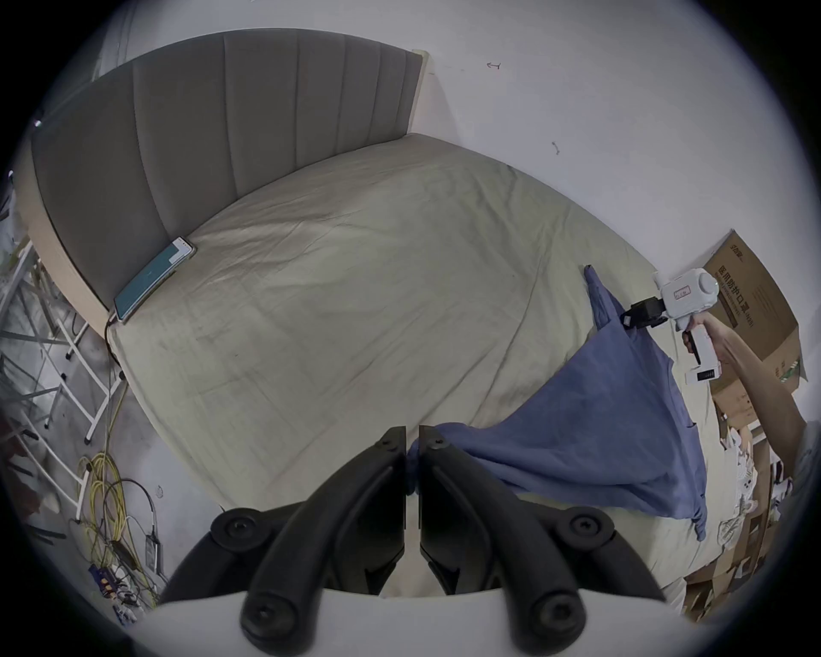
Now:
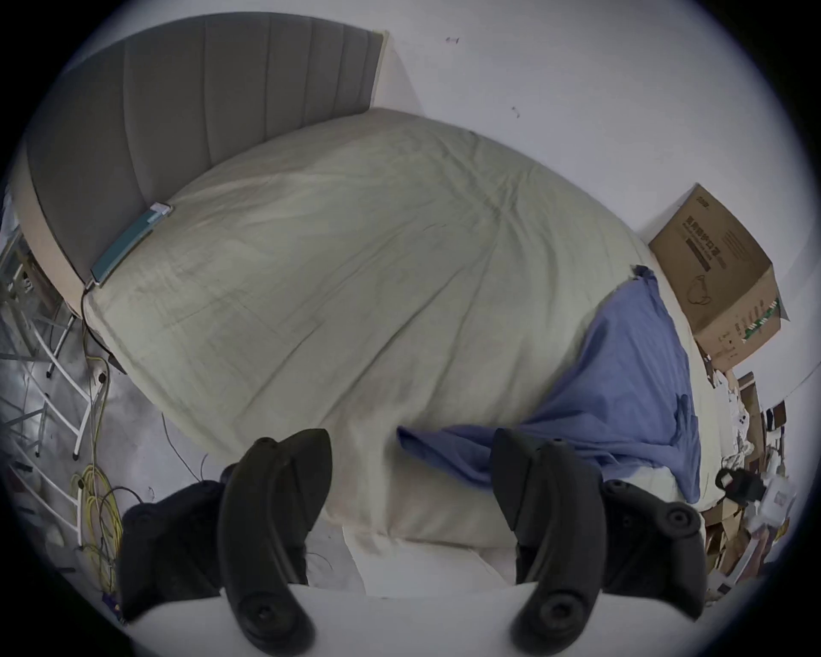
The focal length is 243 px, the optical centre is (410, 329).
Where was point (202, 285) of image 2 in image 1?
[221, 356]
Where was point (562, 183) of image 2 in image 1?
[597, 229]
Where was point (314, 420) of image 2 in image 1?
hidden
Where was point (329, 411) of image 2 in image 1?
hidden
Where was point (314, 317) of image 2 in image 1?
[328, 414]
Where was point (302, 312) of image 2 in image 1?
[317, 406]
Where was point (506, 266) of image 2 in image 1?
[527, 354]
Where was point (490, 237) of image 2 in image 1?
[515, 316]
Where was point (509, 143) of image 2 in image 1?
[546, 180]
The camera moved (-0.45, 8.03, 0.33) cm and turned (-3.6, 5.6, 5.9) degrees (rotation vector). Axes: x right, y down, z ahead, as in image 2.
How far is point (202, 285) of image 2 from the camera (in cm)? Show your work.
Same point in image 1: (221, 356)
Lens distortion: too large to triangulate
Depth by eye ≈ 17.8 cm
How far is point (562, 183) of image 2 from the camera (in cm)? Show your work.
Same point in image 1: (597, 229)
Lens distortion: too large to triangulate
Depth by eye ≈ 68.0 cm
